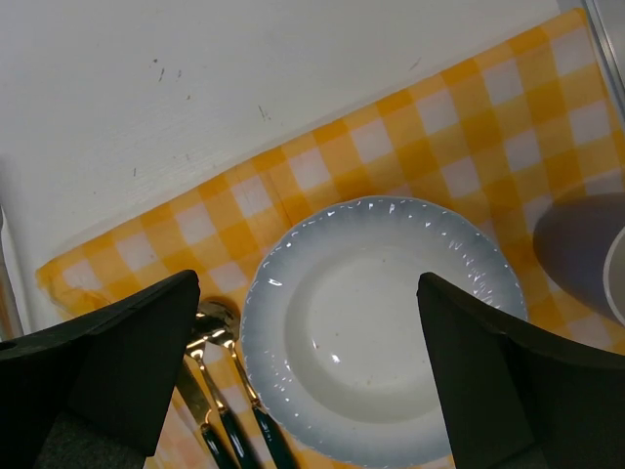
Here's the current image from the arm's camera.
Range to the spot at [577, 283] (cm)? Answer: The camera is 23.7 centimetres from the spot at [577, 283].
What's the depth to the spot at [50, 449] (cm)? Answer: The depth is 7.5 centimetres.
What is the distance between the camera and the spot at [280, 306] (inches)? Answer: I'd say 11.3 inches.
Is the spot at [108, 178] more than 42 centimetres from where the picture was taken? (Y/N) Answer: N
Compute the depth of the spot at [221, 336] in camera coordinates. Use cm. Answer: Somewhere near 30.5 centimetres.
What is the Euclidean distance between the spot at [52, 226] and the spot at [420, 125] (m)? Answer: Close to 0.311 metres.
